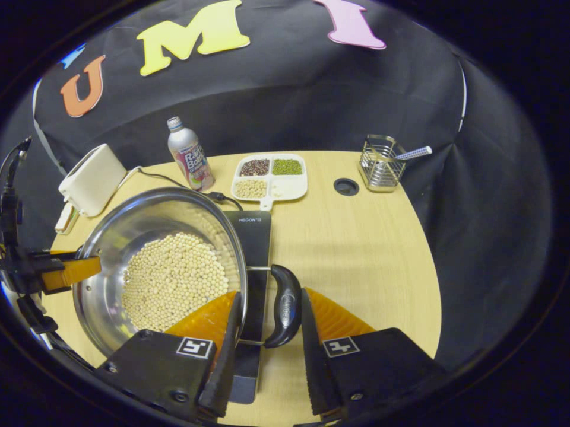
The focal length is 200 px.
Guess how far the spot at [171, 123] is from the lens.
approx. 27.2 centimeters

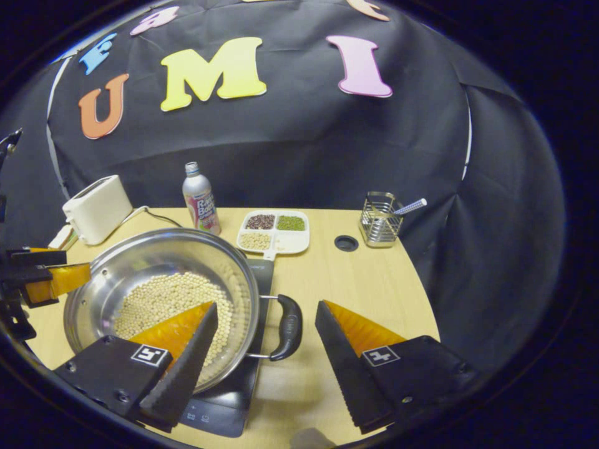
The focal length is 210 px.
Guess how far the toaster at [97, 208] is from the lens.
approx. 35.4 centimeters

